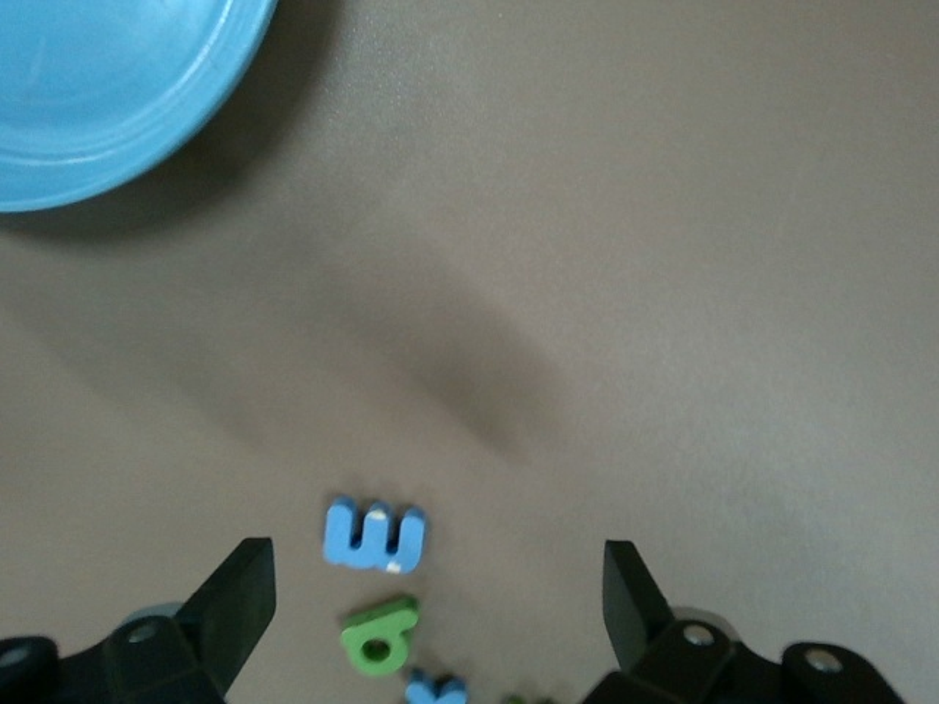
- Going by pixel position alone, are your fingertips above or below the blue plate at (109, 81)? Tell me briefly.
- The fingertips appear below the blue plate at (109, 81) in the image.
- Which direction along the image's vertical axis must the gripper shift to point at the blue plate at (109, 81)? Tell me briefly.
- Should be up.
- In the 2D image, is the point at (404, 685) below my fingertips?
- Yes.
